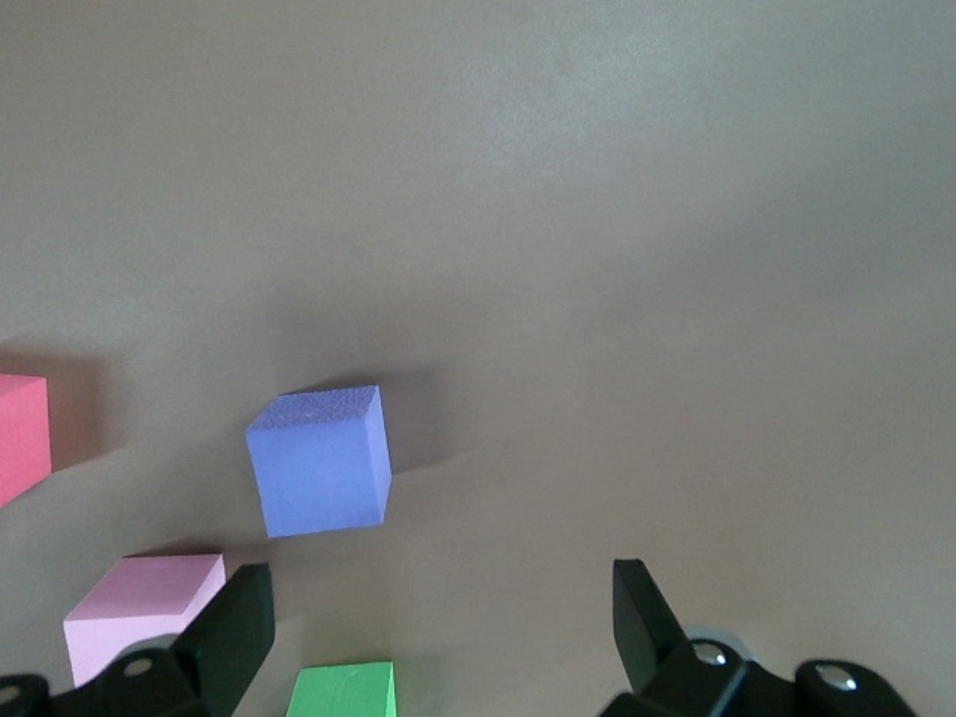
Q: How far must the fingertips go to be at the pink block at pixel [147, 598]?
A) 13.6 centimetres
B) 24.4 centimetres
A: B
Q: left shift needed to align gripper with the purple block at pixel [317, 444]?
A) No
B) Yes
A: B
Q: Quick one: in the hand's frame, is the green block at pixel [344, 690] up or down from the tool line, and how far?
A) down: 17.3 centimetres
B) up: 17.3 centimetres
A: A
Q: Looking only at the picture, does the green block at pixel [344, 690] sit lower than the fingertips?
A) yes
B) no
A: A
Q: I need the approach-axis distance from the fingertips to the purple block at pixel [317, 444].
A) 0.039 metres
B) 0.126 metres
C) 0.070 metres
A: B
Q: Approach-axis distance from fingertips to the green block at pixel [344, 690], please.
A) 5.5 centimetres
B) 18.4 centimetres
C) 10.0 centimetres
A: B
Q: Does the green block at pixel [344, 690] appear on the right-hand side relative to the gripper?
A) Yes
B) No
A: B
